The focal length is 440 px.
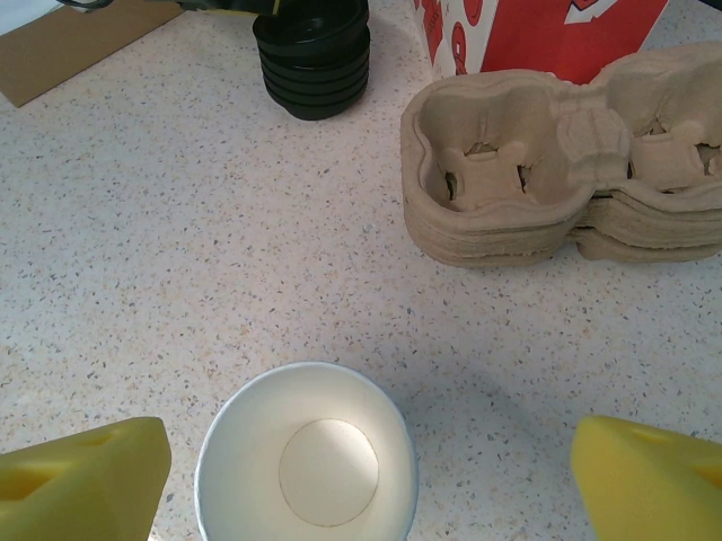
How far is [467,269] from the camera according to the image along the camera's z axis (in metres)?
0.32

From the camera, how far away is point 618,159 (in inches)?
9.35

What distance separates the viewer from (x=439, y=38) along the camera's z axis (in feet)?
1.17

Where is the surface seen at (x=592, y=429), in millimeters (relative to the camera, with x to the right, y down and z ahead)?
(45, 30, 86)

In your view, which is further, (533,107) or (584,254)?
(584,254)

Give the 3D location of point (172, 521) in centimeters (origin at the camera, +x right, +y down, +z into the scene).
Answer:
(-11.4, 14.7, 26.0)

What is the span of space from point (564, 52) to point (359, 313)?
0.717 ft

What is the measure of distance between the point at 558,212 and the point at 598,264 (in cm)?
12.2

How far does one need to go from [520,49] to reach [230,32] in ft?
0.96

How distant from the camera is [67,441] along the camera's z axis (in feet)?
0.26

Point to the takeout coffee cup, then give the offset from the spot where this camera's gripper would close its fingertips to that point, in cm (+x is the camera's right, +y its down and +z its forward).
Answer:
[306,452], offset (-3.7, 7.6, 18.2)

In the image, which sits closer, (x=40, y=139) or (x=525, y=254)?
(x=525, y=254)

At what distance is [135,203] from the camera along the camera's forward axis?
0.35 metres

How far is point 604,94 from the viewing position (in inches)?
10.01

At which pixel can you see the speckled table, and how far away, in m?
(148, 225), 0.343 m

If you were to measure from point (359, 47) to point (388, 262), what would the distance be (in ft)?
0.55

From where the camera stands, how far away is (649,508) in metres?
0.07

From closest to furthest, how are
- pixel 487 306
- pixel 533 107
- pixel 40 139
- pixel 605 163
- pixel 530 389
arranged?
1. pixel 605 163
2. pixel 533 107
3. pixel 530 389
4. pixel 487 306
5. pixel 40 139

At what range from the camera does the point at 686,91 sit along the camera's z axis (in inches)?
10.30
